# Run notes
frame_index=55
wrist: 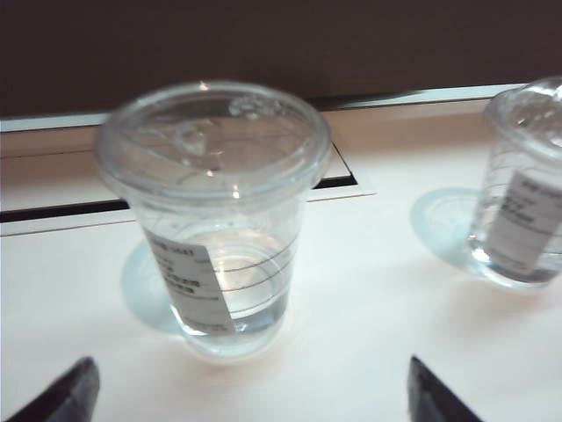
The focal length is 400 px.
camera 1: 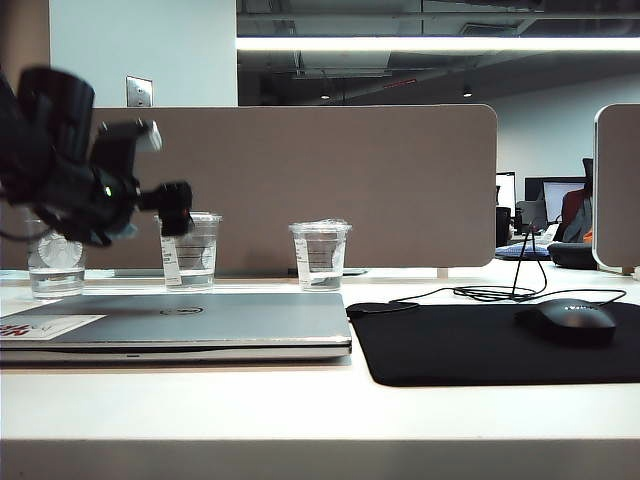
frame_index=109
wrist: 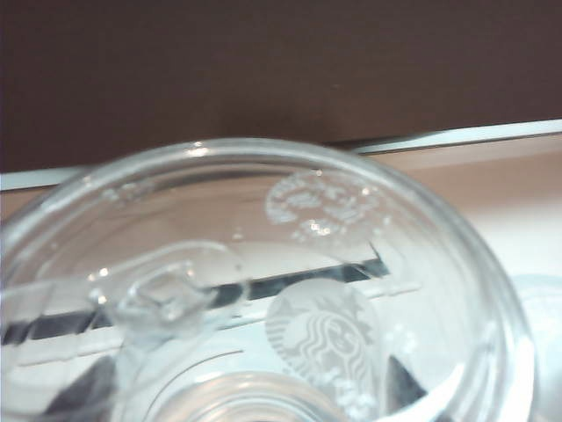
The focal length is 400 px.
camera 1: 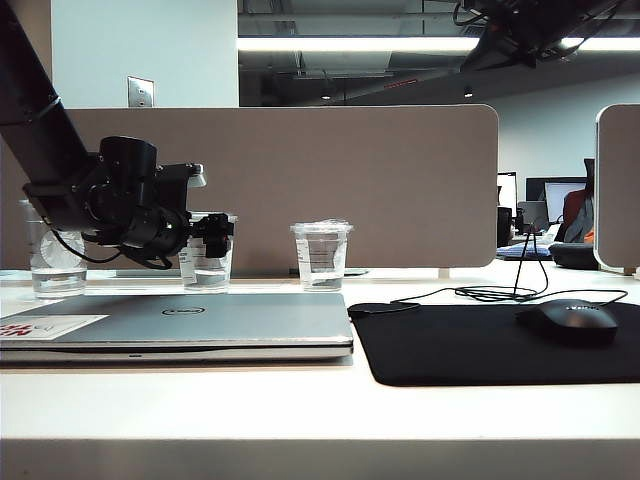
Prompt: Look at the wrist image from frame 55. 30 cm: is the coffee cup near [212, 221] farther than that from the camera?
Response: No

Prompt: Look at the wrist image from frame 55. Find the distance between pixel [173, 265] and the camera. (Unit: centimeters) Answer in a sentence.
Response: It's about 16.5 cm away.

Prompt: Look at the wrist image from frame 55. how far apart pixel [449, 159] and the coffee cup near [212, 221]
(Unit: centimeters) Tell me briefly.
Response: 31.6 cm or so.

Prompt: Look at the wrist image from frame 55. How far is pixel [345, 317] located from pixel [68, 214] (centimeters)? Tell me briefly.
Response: Somewhere around 22.7 cm.

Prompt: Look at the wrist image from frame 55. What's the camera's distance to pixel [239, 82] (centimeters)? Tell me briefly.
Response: Roughly 41.0 cm.

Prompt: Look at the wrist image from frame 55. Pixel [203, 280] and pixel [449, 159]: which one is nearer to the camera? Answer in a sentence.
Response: Pixel [203, 280] is closest.

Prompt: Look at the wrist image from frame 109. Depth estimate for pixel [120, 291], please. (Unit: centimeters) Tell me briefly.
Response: Roughly 23.0 cm.

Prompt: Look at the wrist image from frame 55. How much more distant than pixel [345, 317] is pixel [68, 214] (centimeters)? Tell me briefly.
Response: Approximately 6.7 cm.

